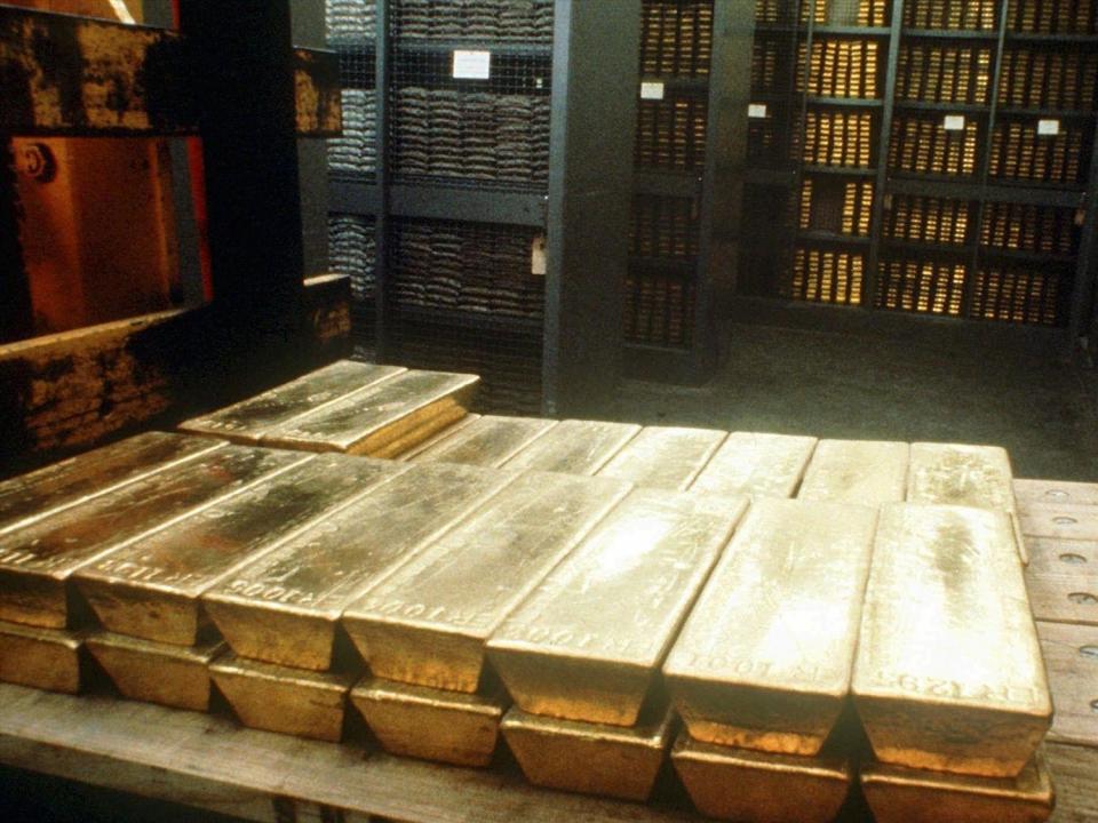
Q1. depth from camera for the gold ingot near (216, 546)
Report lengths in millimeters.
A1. 979 millimeters

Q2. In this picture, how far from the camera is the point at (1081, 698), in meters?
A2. 0.939 meters

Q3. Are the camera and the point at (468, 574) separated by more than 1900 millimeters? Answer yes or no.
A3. no

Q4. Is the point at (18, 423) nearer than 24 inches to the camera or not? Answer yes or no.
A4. no

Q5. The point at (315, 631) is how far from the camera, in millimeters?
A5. 905 millimeters

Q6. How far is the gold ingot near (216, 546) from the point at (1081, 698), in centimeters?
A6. 52.9 centimeters

